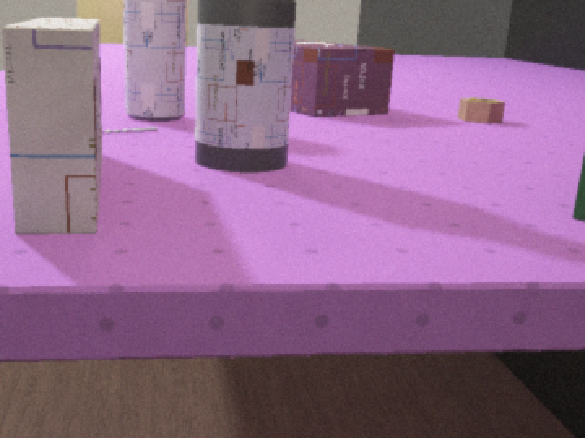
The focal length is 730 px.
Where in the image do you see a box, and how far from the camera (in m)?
(54,124), 0.302 m

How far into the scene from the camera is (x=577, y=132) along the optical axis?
0.708 metres

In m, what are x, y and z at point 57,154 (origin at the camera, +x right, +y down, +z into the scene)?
(-0.099, -0.027, 0.306)

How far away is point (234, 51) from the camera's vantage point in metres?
0.438

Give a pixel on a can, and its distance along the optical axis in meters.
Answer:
(155, 38), 0.616 meters

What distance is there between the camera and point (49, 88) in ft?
0.977

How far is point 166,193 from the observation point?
15.55 inches

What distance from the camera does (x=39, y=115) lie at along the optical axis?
0.300 metres

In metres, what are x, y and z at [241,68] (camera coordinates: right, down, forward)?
(-0.031, -0.089, 0.440)

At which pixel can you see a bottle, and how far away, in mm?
(244, 55), 438 mm

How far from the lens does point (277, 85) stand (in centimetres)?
45.1

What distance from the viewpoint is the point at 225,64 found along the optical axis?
1.447ft

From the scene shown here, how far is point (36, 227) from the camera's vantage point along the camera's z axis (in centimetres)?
31.2
